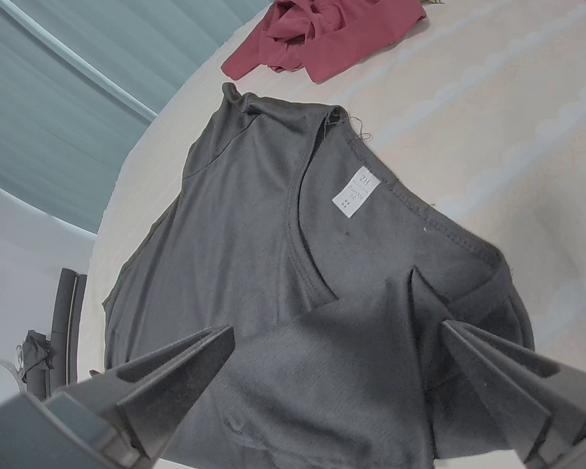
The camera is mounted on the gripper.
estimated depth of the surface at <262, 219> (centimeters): 19.3
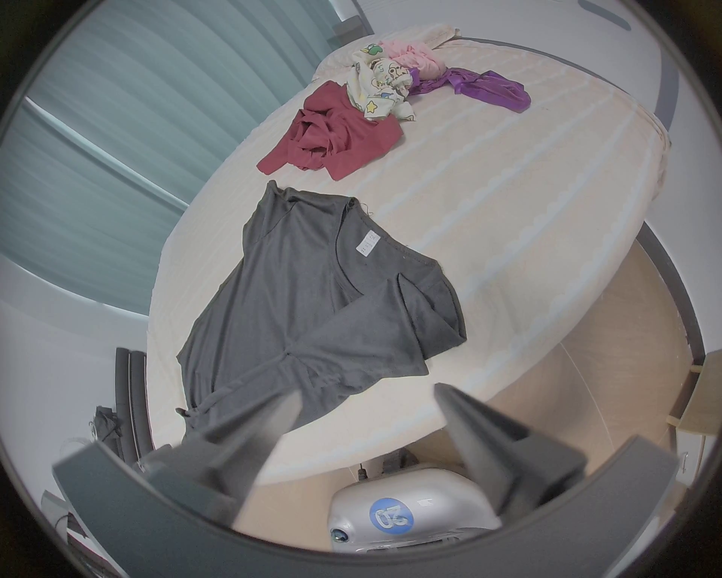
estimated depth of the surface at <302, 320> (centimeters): 25.7
